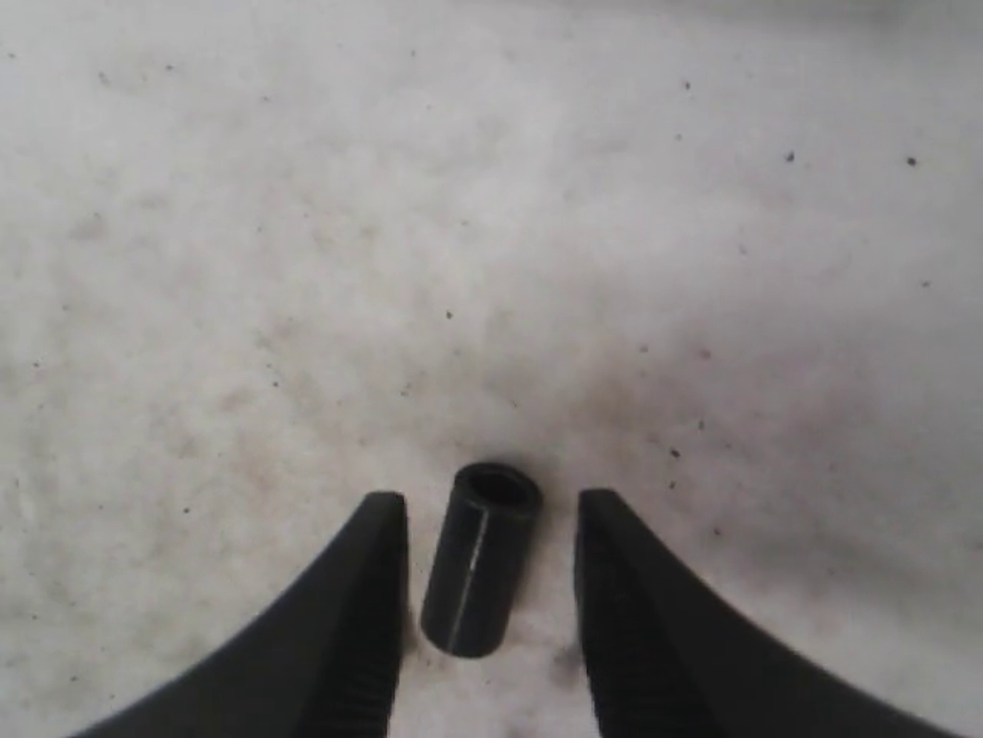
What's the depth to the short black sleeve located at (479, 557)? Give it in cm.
~14.5 centimetres

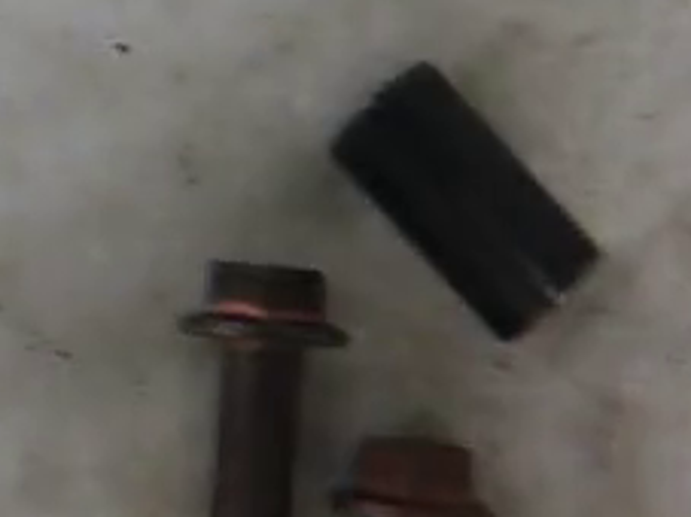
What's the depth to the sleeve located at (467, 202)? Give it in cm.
~18.6 centimetres

